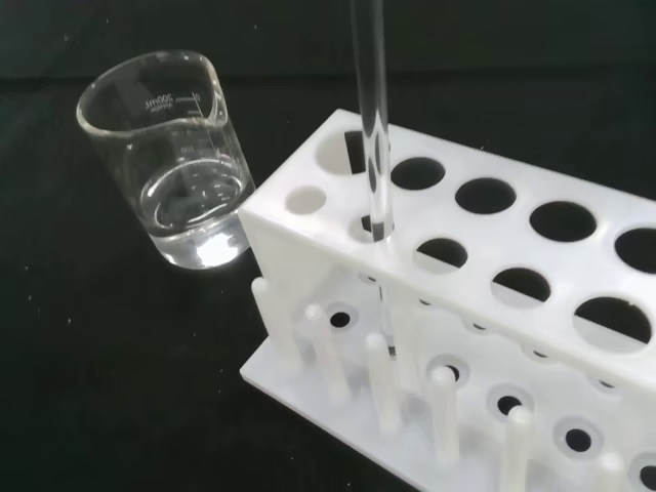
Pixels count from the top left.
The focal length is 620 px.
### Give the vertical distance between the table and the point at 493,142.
~0.0cm.

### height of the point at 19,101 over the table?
~0.0cm.

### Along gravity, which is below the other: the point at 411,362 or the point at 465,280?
The point at 411,362.

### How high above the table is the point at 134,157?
~8.2cm.

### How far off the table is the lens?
~25.3cm.

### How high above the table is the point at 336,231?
~8.8cm.

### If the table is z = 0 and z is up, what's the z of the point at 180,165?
~7.0cm.

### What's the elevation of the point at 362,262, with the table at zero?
~8.7cm.

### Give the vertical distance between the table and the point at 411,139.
~8.7cm.

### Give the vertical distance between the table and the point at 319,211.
~8.8cm.

